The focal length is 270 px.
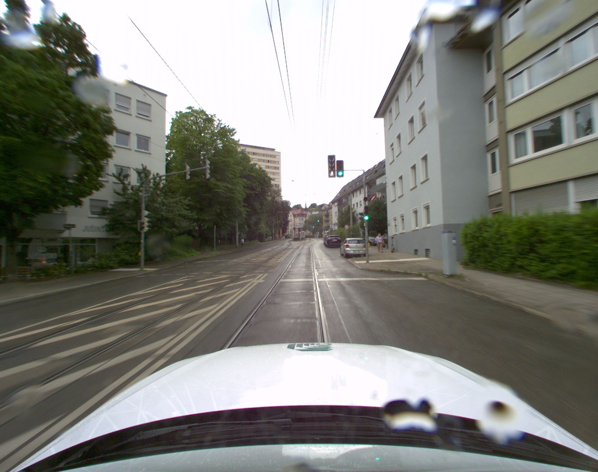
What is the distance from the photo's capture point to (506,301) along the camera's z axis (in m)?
6.22

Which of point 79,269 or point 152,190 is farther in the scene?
point 152,190

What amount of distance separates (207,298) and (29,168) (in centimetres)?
1360

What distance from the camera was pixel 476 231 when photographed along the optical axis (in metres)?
11.0

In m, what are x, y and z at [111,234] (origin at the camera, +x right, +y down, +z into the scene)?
(-13.76, -0.10, 20.46)

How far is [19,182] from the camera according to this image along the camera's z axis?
13338mm

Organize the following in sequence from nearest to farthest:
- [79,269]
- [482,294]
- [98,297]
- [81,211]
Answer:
1. [482,294]
2. [98,297]
3. [79,269]
4. [81,211]

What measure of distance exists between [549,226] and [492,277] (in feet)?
7.40

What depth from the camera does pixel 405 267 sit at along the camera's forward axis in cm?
1320

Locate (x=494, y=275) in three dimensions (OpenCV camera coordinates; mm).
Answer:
(6935, 1397, 9468)

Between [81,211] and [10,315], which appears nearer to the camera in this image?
[10,315]

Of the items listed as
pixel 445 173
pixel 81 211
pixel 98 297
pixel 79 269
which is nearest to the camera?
pixel 98 297

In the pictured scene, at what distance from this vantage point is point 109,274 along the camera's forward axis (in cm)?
1639

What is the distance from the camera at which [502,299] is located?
644cm

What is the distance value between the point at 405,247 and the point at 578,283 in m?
13.5

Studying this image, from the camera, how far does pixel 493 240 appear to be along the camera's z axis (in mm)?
10101

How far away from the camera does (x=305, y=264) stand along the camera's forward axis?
1650cm

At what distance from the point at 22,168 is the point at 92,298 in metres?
10.3

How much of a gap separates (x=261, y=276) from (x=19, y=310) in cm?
771

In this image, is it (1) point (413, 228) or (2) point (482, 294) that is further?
(1) point (413, 228)

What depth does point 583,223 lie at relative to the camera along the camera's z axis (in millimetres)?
6933

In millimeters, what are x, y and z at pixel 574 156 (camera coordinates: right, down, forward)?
(10224, -2914, 9892)

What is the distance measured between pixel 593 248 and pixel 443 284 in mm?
3723
